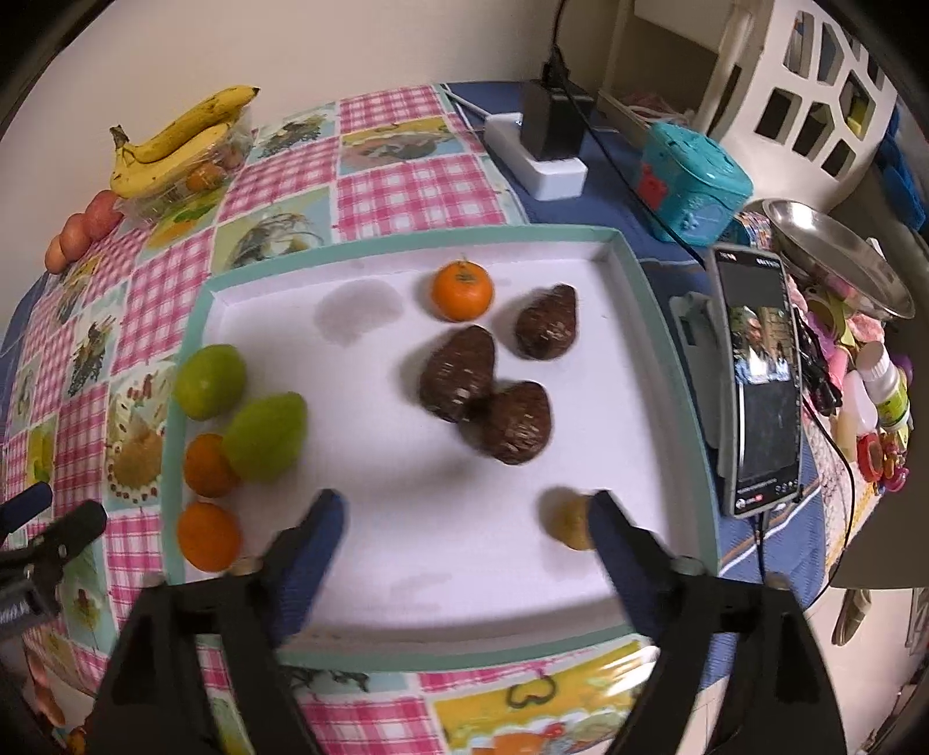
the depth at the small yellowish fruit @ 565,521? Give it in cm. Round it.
16cm.
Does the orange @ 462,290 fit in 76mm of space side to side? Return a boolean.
True
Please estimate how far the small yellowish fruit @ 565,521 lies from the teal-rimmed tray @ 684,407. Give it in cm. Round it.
9cm.
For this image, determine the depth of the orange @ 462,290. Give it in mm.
179mm.
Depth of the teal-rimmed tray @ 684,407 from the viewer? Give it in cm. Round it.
16cm.
